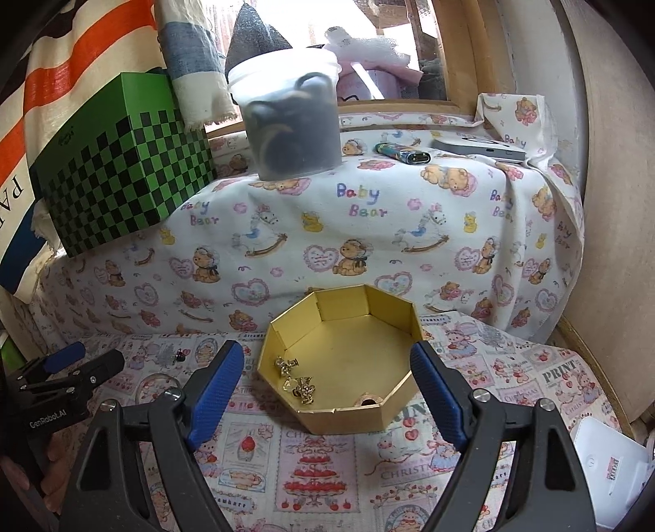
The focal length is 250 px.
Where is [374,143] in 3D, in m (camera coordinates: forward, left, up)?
(0.248, -0.051, 0.146)

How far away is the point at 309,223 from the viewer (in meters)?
0.19

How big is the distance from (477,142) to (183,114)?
28.8 cm

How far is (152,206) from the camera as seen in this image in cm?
15.6

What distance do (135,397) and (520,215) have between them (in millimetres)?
412

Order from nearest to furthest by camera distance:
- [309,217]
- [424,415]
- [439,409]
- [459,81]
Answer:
[439,409] → [424,415] → [309,217] → [459,81]

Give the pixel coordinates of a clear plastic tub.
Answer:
(286, 118)

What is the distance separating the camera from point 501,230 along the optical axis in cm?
19.4

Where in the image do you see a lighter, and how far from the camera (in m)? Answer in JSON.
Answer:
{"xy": [403, 152], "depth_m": 0.187}

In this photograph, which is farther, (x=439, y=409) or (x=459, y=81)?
(x=459, y=81)

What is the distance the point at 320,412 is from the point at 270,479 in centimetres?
6.9

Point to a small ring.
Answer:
(368, 400)

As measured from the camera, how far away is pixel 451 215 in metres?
0.18

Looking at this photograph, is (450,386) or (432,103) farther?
(432,103)

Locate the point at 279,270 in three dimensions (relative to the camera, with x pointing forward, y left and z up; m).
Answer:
(0.219, 0.043, 0.005)

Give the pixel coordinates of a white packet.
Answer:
[609, 467]

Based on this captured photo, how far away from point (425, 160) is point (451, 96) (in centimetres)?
20.7

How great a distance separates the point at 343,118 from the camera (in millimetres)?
243

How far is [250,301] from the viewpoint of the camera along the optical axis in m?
0.24

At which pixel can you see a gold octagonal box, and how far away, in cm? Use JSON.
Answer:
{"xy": [348, 352], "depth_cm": 21.4}

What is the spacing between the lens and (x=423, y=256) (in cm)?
20.6

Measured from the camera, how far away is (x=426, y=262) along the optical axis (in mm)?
211
